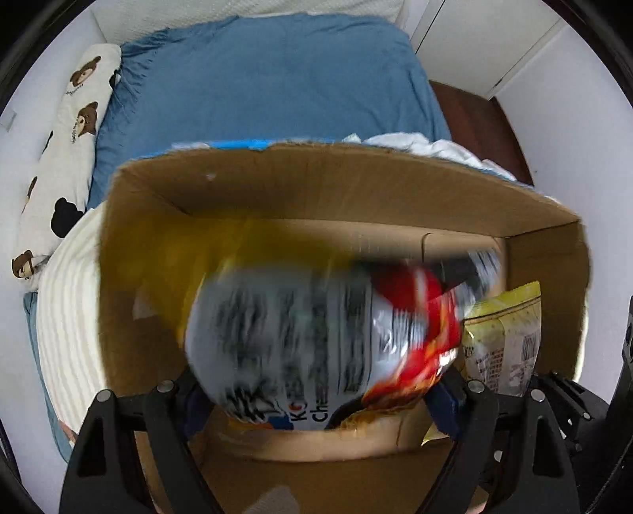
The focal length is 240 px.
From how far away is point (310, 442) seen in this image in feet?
0.552

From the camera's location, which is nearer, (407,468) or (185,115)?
(407,468)

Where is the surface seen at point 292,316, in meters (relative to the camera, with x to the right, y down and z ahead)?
(-0.007, 0.013, 0.068)

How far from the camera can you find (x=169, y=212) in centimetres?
13.0

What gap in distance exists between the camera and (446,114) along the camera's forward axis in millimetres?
1070

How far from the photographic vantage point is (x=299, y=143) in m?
0.080

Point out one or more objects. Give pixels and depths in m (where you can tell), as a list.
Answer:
- open cardboard box [336, 186]: 0.112 m
- cream striped cushion [67, 324]
- blue sheet [269, 79]: 0.542 m
- bear-print pillow [63, 165]
- dark wooden floor [475, 123]: 1.083 m

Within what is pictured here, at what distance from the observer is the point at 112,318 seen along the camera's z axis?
0.310ft

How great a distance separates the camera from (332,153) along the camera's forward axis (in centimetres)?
8.4

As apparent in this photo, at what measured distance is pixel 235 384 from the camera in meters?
0.068

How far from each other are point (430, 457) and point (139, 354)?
0.245 meters

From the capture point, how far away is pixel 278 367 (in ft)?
0.218

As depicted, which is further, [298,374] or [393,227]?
[393,227]

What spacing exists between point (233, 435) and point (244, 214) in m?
0.184

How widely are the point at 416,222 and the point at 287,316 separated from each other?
13.2cm

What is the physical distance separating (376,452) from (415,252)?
181 millimetres

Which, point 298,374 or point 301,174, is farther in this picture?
point 301,174

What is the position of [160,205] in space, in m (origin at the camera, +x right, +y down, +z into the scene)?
(-0.093, -0.039, 0.120)
